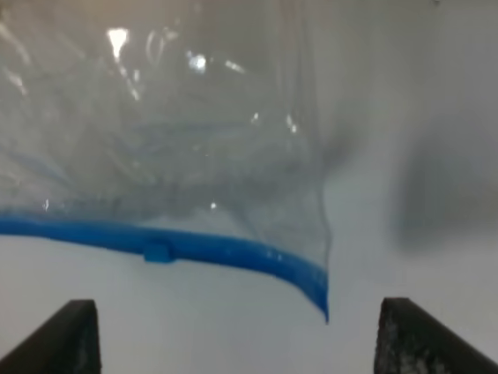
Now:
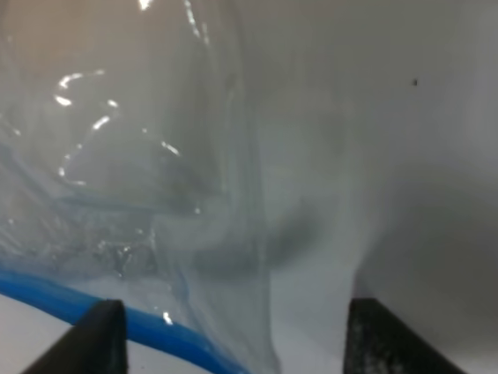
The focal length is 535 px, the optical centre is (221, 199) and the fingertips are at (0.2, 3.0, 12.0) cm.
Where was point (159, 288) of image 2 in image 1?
[218, 212]
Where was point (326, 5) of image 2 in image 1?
out of view
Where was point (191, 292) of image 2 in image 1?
[249, 207]
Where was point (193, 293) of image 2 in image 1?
[250, 208]
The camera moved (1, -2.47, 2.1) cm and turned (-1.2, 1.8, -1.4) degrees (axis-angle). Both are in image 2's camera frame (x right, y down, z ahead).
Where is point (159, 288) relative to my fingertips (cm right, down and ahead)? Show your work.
In image 1: (218, 212)
Lens distortion: small
Corrected for the turn = (218, 212) rotated by (1.2, -1.8, 1.4) degrees = (201, 201)
Parallax in y = 201 − 288 = -87 px
Pixels from centre = 201 − 199 = 2 px
Depth = (focal length × move down − pixels from centre × move ahead) / parallax = (535 × (-2.47) − 2 × 2.1) / (-87) = (-1321.45 − 4.2) / (-87) = -1325.65 / (-87) = 15.2 cm
Right of the camera = (x − centre x) × depth / focal length = (159 − 221) × 15.2 / 535 = -1.8 cm
Down from the camera = (y − centre y) × depth / focal length = (288 − 199) × 15.2 / 535 = 2.5 cm
From the fingertips = (right, down, depth) − fingertips = (-1.8, 2.5, 15.2) − (0.2, 3.0, 12.0) = (-2.0, -0.5, 3.2) cm
Would the fingertips close on that exact spot? no
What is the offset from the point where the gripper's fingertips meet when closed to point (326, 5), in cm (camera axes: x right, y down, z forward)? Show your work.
In image 1: out of view, so can't triangulate
Depth ≈ 10.9 cm
Right of the camera = (x − centre x) × depth / focal length = (326 − 221) × 10.9 / 535 = 2.1 cm
Down from the camera = (y − centre y) × depth / focal length = (5 − 199) × 10.9 / 535 = -4.0 cm
From the fingertips = (right, down, depth) − fingertips = (2.1, -4.0, 10.9) − (0.2, 3.0, 12.0) = (1.9, -7.0, -1.1) cm
Would the fingertips close on that exact spot? no
